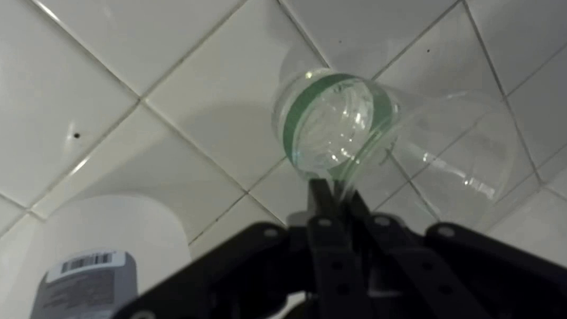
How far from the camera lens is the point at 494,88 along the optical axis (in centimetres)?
35.1

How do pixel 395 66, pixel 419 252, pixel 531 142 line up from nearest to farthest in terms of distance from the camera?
pixel 419 252 < pixel 395 66 < pixel 531 142

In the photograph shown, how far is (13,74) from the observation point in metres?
0.222

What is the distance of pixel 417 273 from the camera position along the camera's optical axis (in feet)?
0.317

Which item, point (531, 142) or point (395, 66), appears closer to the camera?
point (395, 66)

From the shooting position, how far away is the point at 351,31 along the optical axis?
11.09 inches

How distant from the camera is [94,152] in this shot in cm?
25.9

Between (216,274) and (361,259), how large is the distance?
0.054 m

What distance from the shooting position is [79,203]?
267 millimetres

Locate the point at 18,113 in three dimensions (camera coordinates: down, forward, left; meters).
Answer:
(-0.028, 0.233, 0.165)

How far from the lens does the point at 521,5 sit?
320 mm

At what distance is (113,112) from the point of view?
0.826ft

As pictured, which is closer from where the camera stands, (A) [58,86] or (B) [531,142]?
(A) [58,86]

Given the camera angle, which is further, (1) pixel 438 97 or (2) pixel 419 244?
(1) pixel 438 97

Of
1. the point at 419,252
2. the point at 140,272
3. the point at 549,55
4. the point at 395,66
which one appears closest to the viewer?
the point at 419,252

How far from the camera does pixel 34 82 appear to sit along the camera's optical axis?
0.746 ft

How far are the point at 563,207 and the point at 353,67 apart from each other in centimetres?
34.0

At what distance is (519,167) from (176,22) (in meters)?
0.365

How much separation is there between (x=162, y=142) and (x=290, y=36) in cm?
11.6

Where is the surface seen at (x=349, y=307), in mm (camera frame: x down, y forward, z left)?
(31, 83, -14)

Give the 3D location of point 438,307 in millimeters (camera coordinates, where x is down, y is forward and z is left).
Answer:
(31, 84, -33)

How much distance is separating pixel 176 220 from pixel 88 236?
0.249 feet

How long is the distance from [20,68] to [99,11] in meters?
0.058
